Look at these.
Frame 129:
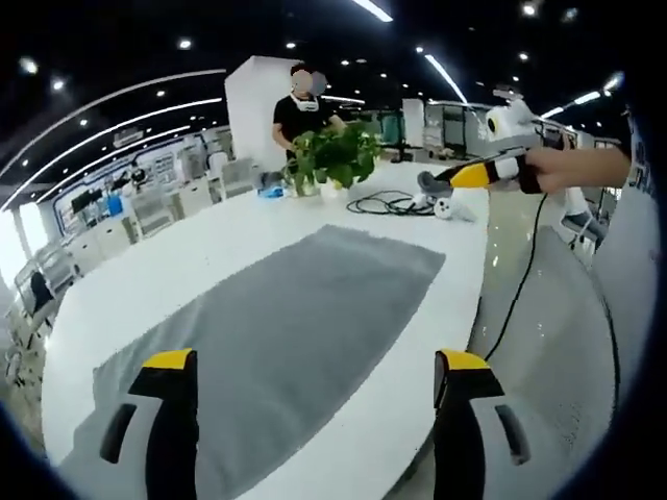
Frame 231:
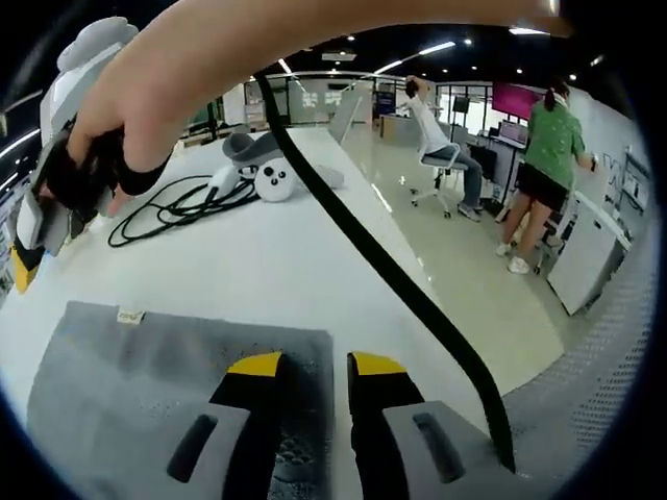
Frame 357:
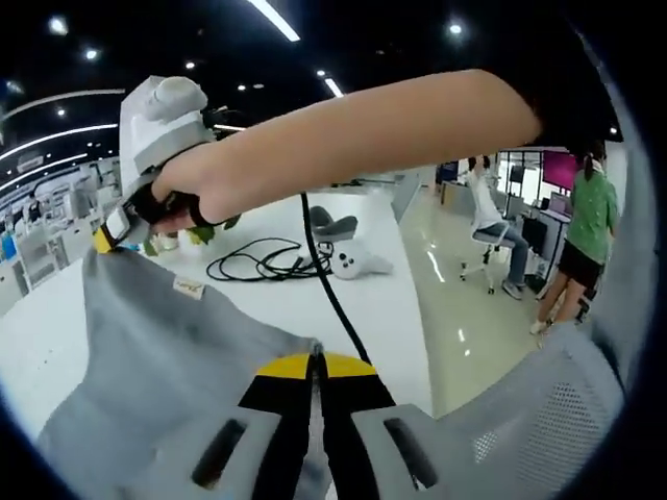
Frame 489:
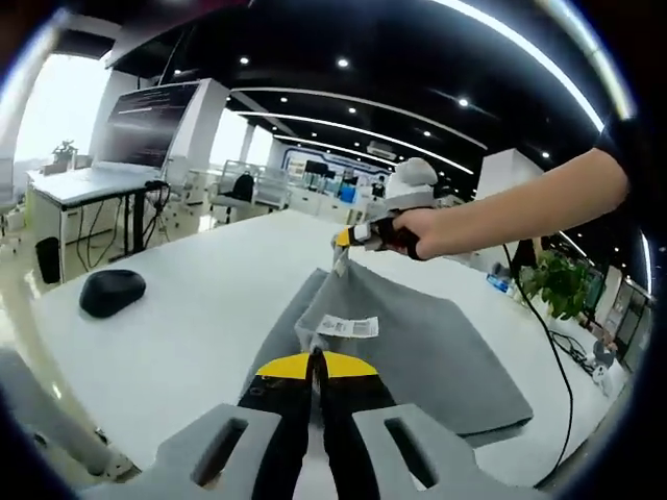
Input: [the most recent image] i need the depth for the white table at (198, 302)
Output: Around 244mm
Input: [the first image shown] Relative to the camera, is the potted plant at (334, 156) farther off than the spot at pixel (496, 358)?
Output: Yes
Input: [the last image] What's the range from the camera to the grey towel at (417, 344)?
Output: Around 284mm
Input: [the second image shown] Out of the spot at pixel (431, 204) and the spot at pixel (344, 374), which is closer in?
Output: The spot at pixel (344, 374)
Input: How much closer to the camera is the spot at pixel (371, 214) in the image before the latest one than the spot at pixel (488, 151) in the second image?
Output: 1522mm
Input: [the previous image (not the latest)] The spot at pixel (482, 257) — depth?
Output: Around 2385mm
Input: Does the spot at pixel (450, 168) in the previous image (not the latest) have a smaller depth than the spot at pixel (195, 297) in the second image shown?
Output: No
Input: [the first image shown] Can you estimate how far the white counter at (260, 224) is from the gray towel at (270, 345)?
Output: Around 493mm
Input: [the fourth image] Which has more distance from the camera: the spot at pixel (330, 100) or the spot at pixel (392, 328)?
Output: The spot at pixel (330, 100)
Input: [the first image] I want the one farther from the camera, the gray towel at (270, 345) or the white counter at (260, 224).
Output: The white counter
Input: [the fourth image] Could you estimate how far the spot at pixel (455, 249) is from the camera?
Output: Around 212mm
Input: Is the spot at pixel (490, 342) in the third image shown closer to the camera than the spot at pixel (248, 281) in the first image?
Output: No
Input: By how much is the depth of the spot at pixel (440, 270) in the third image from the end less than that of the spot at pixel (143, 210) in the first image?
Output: 578mm
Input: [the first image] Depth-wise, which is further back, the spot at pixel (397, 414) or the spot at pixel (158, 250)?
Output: The spot at pixel (158, 250)
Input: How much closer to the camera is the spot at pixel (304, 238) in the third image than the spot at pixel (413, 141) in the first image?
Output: 4648mm
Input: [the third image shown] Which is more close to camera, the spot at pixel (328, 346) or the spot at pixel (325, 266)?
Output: The spot at pixel (328, 346)
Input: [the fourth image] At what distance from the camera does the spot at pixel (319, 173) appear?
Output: Around 5511mm
